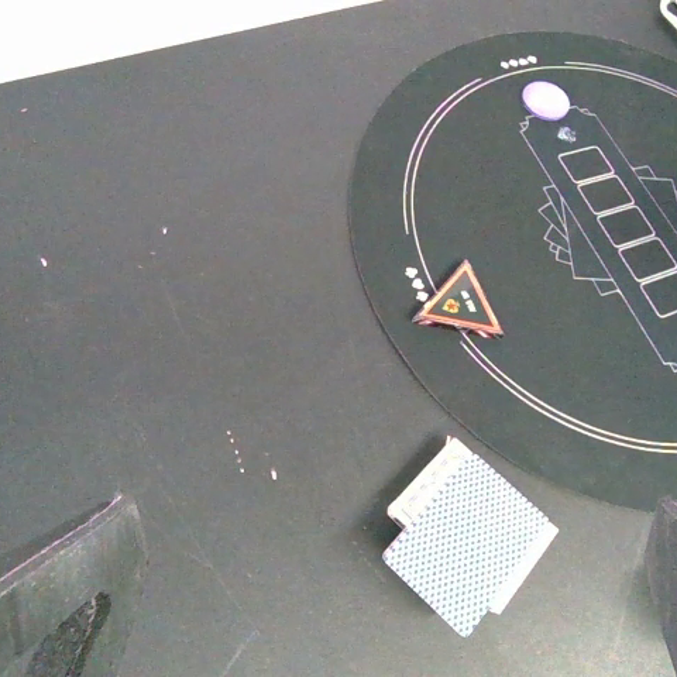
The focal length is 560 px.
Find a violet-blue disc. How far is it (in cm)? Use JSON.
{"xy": [546, 99], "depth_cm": 53.1}
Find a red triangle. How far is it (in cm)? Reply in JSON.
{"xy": [461, 306], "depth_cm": 41.6}
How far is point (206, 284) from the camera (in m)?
0.406
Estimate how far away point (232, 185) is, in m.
0.443
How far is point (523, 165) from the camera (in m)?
0.495
